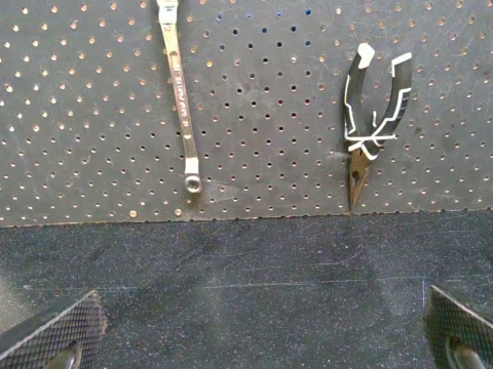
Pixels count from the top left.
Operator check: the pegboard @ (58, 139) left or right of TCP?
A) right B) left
B) left
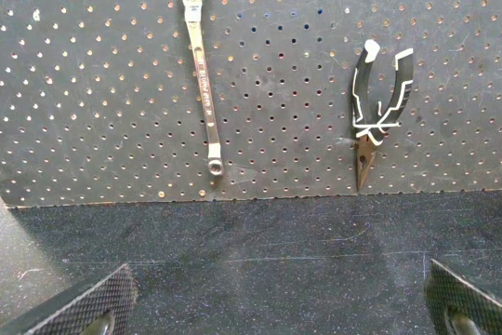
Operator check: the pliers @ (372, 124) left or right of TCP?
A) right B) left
A) right
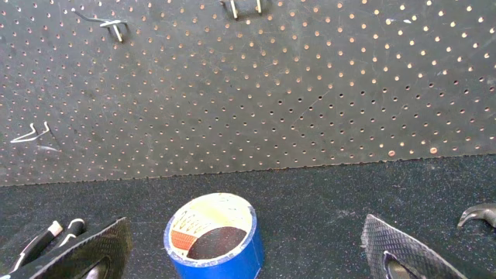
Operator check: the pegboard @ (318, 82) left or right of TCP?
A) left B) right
B) right
